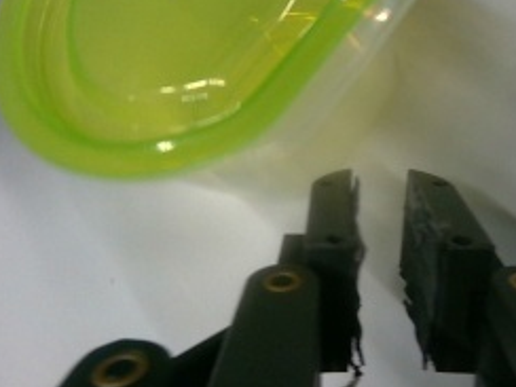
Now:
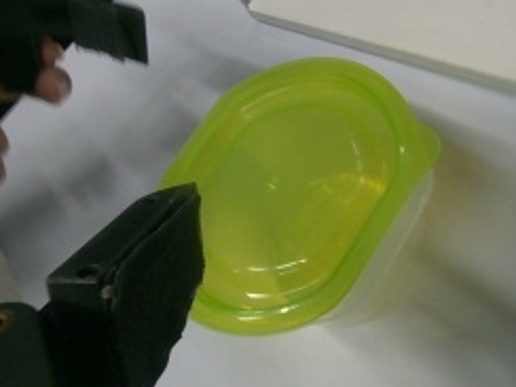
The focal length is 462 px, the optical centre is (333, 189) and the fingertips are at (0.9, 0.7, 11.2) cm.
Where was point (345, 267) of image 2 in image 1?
[270, 91]
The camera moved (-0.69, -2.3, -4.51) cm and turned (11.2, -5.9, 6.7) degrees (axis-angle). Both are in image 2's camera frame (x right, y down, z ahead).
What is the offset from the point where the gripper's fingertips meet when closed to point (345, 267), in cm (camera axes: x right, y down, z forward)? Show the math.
In image 1: (270, 91)
Lens distortion: small
With the camera's turn undone = (270, 91) rotated by (-11.2, 5.9, -6.7) degrees = (313, 188)
Parallax in y = 188 - 267 = -79 px
Pixels from centre = 188 - 189 = -1 px
Depth = (focal length * move down - pixels from centre * move ahead) / parallax = (462 * (-2.3) - (-1) * (-4.51)) / (-79) = (-1062.6 - 4.51) / (-79) = -1067.11 / (-79) = 13.5 cm
Right of the camera = (x - centre x) * depth / focal length = (345 - 333) * 13.5 / 462 = 0.4 cm
Down from the camera = (y - centre y) * depth / focal length = (267 - 189) * 13.5 / 462 = 2.3 cm
From the fingertips = (right, down, depth) - fingertips = (0.4, 2.3, 13.5) - (0.9, 0.7, 11.2) = (-0.5, 1.6, 2.3) cm
Between the fingers? no
